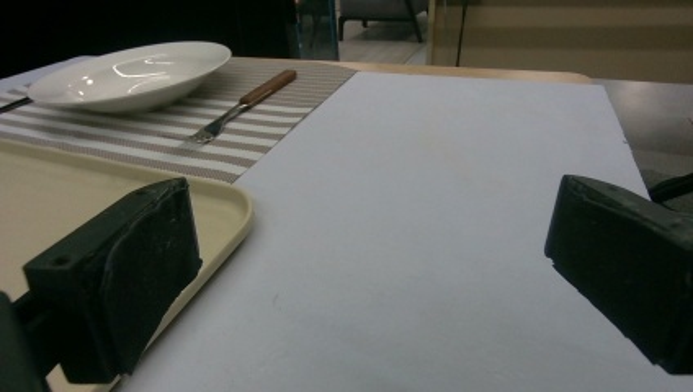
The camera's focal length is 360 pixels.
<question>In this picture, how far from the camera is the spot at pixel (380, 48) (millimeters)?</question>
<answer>Approx. 3042 millimeters.</answer>
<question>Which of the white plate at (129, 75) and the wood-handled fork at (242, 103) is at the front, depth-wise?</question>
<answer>The wood-handled fork.</answer>
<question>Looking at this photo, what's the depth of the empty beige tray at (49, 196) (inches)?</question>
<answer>Approx. 10.2 inches.</answer>
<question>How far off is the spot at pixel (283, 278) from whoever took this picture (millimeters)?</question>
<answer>Approx. 186 millimeters.</answer>
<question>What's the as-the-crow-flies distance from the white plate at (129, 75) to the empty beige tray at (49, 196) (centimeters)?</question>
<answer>Approx. 26.2 centimeters.</answer>
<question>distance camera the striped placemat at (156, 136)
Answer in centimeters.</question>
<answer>Approx. 33.5 centimeters.</answer>
